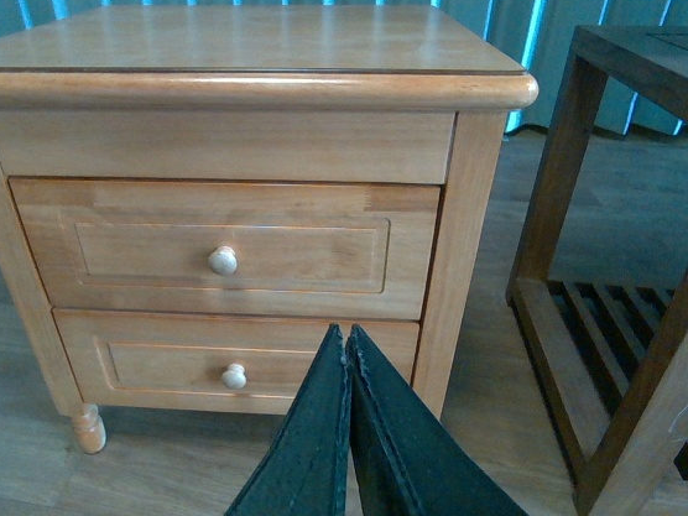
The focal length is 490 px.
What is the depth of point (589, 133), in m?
0.677
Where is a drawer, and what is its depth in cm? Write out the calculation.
Location: (334, 250)
Endpoints: (29, 240), (430, 253)
Apparent size = sqrt((430 - 29)^2 + (253 - 240)^2) = 401 px
True size: about 36.2 cm
Distance from the camera = focal length * true size / apparent size = 490 * 36.2 / 401 = 44.2 cm
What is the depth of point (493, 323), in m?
0.799
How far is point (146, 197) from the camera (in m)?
0.420
